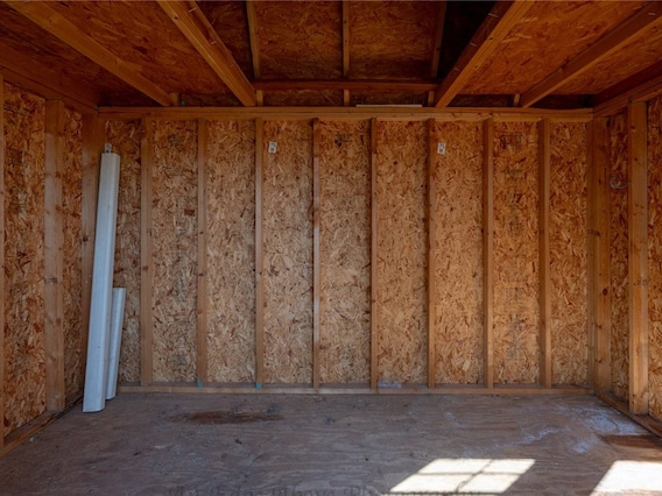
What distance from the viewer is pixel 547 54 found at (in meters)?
3.05

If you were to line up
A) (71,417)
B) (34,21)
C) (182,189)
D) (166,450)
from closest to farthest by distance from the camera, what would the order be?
(34,21), (166,450), (71,417), (182,189)

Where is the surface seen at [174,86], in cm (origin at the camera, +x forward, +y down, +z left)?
(371, -158, 153)

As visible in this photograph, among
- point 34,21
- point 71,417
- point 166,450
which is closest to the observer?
point 34,21

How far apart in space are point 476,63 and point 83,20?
112 inches

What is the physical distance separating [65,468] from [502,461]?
306cm

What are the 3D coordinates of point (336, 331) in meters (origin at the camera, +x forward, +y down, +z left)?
(4.03, 0.88, -0.05)

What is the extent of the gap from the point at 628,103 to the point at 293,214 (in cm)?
332

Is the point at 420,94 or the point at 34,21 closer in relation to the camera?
the point at 34,21

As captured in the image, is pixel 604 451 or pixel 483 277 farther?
pixel 483 277

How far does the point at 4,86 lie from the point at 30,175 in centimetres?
70

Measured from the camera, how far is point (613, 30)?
8.83 ft

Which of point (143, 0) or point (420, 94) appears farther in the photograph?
point (420, 94)

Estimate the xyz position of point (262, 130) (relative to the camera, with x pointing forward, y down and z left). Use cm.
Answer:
(398, -122, 72)

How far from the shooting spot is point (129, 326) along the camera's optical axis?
401cm

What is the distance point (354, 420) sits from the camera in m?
3.33

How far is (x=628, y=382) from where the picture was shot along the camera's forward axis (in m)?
3.63

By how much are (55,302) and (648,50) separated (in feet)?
17.4

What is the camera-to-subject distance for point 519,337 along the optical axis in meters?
4.07

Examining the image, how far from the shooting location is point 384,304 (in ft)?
13.2

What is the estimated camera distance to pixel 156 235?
3.98 meters

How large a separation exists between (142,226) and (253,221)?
44.6 inches

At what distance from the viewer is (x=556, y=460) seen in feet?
9.04
